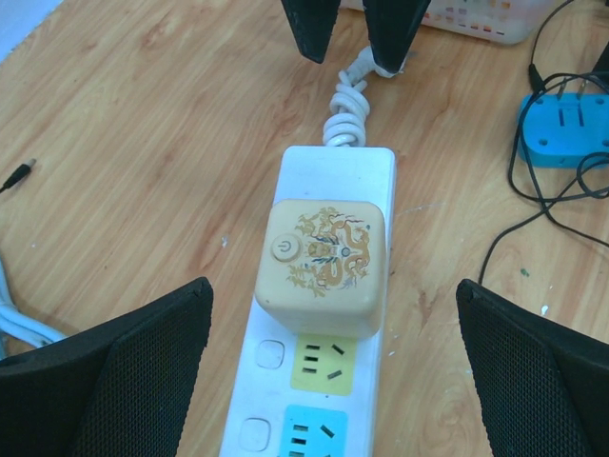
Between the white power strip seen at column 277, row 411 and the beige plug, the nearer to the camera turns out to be the beige plug.
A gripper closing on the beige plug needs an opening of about 5.8 centimeters.
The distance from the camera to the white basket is 31.3 centimeters.
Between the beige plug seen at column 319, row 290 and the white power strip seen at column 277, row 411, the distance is 8.3 centimeters.
